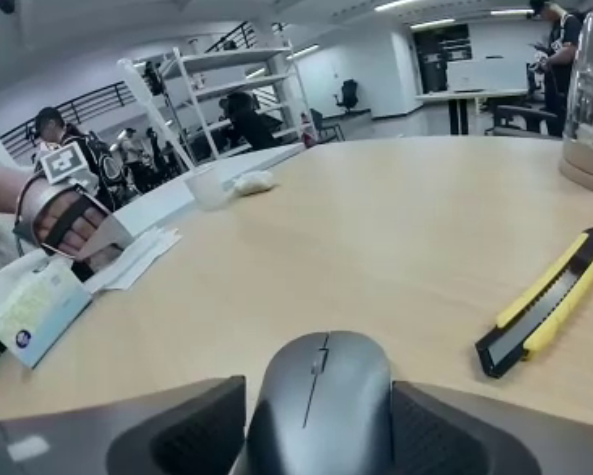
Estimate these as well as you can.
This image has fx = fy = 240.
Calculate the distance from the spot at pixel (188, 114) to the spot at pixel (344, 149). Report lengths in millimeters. 3380 mm
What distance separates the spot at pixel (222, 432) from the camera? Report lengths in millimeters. 70 mm
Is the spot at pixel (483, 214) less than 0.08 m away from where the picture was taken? no
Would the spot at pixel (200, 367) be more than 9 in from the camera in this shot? no
